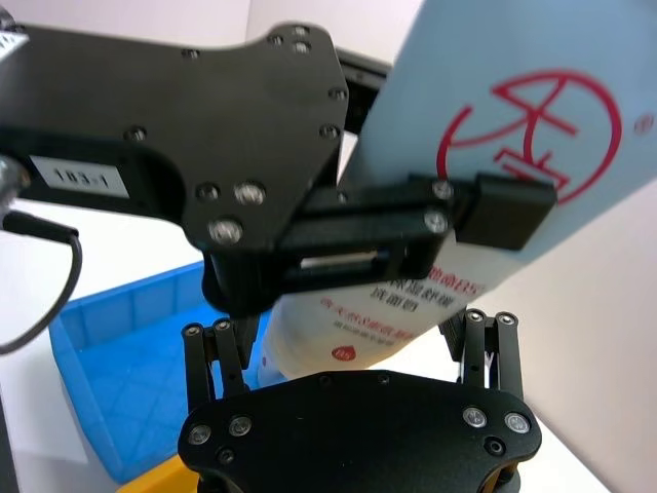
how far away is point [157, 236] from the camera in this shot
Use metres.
0.563 m.
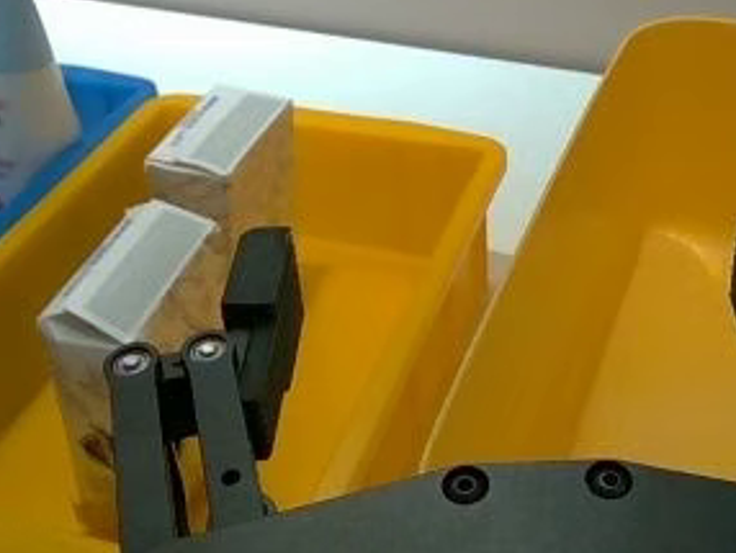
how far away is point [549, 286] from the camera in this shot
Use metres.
0.359 m.
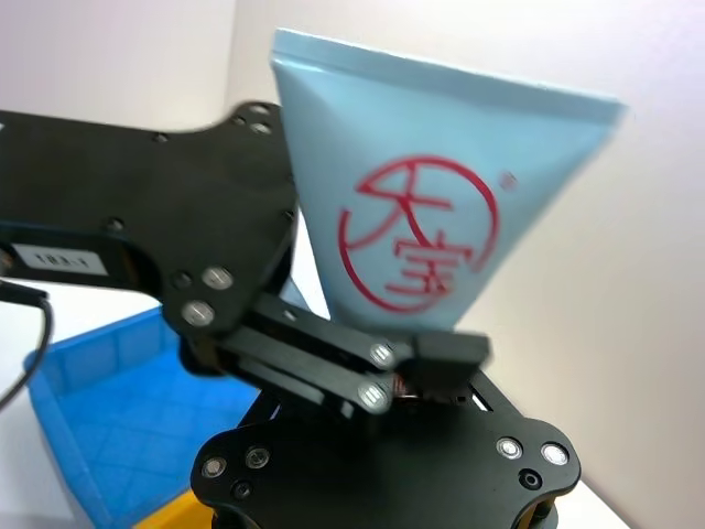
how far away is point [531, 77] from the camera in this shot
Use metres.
0.418 m.
